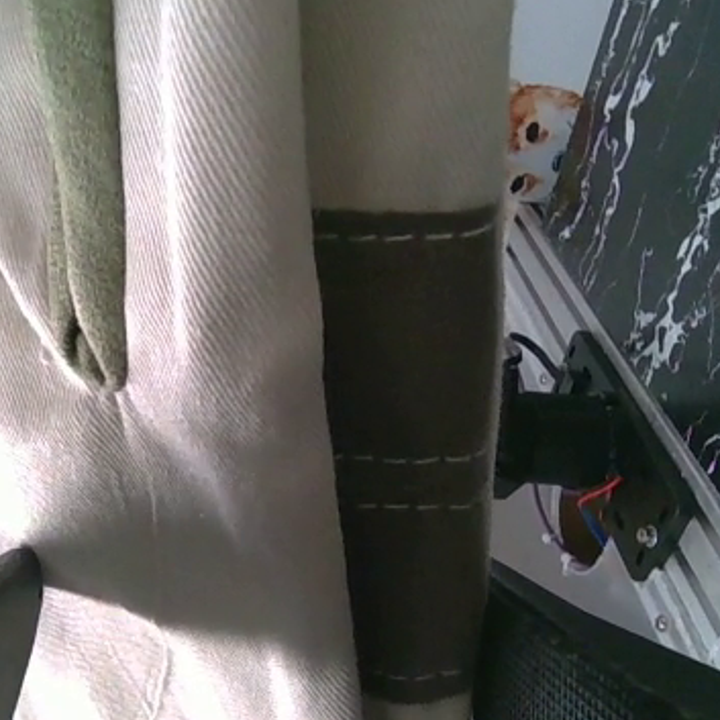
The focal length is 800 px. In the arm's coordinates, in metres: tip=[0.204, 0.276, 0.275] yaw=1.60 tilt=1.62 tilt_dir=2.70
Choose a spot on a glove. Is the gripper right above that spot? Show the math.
Glove: at (196, 408)
Going straight down, the gripper lands: right of the picture
Error right in the picture ≈ 0.041 m, ignoring height (the point only appears left of the landing spot because of the viewpoint)
Error up in the picture ≈ -0.034 m
Picture right, in the arm's axes = (cos(yaw), sin(yaw)) = (cos(1.60), sin(1.60)) = (-0.029, 1.000)
Picture up, in the arm's axes = (-sin(yaw), cos(yaw)) = (-1.000, -0.029)
Move = error right × picture right + error up × picture up = 0.041 × (-0.029, 1.000) + (-0.034) × (-1.000, -0.029) = (0.033, 0.042) m
Goal = tip + move = (0.204, 0.276) + (0.033, 0.042) = (0.237, 0.318) m
Length of the move = √(0.033² + 0.042²) = 0.053 m
Lined up (within 0.02 m)? 0.053 ≥ 0.02, so no
